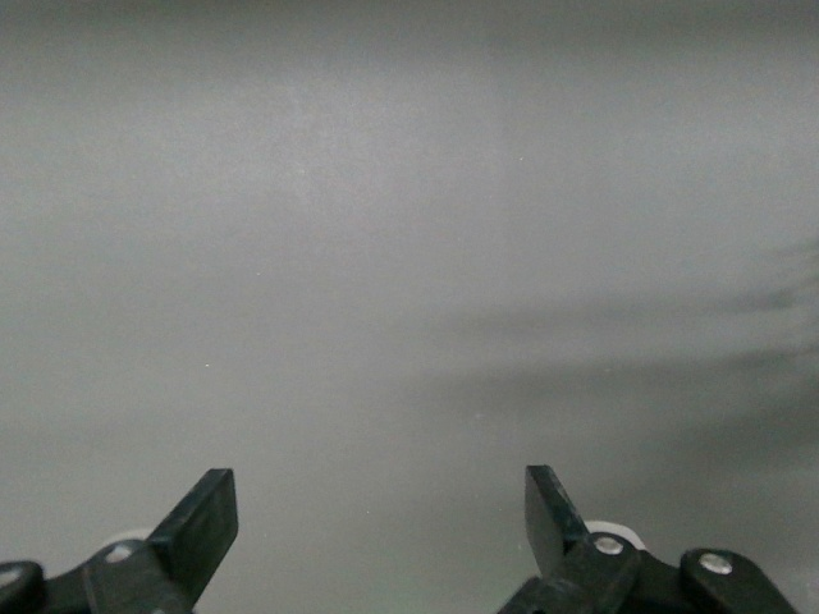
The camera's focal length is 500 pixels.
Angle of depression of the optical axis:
79 deg
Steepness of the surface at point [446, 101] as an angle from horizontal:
0 deg
